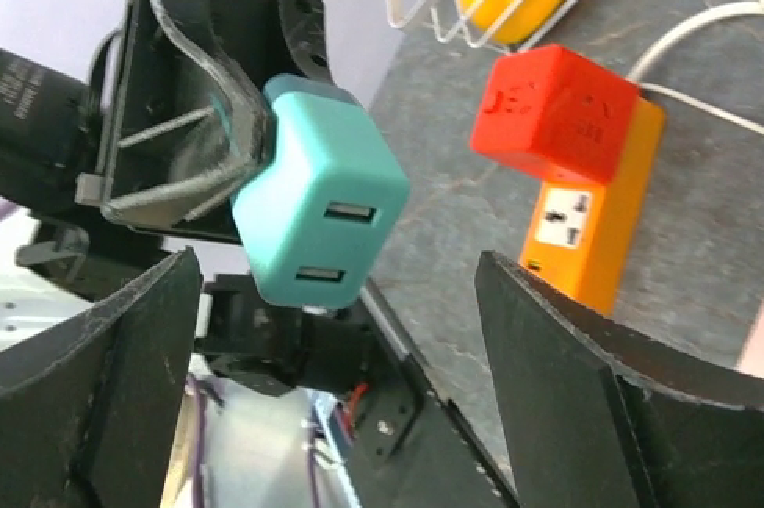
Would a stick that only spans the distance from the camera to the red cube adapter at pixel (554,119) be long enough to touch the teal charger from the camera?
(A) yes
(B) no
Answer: (A)
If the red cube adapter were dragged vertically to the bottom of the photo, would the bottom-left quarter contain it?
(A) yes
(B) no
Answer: (B)
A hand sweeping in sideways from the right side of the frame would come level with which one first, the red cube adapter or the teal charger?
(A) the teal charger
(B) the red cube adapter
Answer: (B)
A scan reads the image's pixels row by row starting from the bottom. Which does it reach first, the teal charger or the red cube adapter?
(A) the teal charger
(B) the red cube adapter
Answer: (A)
